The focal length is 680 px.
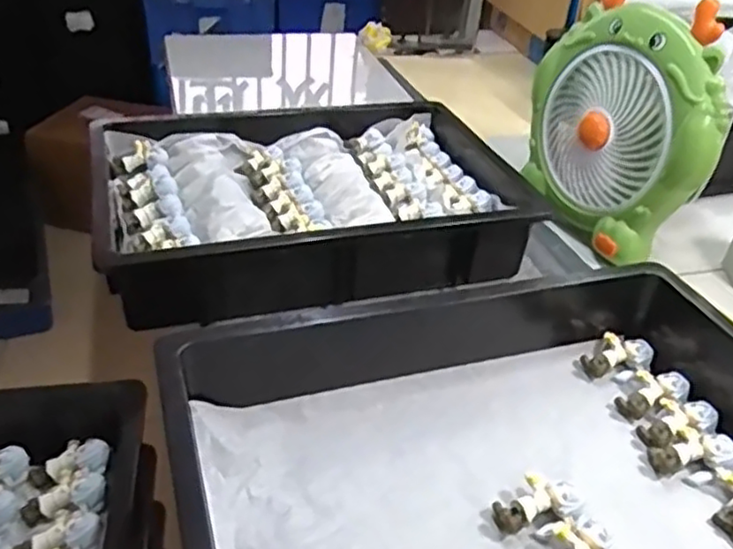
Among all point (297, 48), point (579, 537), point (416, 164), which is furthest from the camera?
point (297, 48)

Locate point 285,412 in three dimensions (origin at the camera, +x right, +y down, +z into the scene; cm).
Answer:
(-6.1, 10.5, 51.9)

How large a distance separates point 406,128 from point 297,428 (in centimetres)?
44.5

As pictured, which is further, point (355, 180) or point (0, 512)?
point (355, 180)

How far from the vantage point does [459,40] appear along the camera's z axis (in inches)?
49.81

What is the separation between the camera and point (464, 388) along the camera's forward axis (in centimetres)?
54.6

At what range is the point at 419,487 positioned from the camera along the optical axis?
479 mm

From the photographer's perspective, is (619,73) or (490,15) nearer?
(619,73)

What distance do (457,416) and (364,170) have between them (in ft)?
1.118

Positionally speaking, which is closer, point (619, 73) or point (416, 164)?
point (619, 73)

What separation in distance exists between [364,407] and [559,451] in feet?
0.492

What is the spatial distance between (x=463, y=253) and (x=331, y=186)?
175mm

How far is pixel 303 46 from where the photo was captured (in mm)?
2647

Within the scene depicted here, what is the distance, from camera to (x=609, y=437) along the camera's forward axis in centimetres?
52.6

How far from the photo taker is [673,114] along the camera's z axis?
24.94 inches

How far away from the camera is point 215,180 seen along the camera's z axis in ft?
2.363

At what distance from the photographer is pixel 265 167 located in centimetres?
77.3

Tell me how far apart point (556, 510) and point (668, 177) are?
361mm

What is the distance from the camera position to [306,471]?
482mm

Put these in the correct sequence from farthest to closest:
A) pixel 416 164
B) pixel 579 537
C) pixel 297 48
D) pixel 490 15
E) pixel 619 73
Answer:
1. pixel 297 48
2. pixel 490 15
3. pixel 416 164
4. pixel 619 73
5. pixel 579 537

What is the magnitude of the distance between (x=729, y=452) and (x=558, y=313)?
18.3cm

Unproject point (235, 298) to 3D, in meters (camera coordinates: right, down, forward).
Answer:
(-0.122, 0.023, 0.636)

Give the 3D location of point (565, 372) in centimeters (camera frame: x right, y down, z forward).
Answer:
(16.9, 8.3, 57.9)
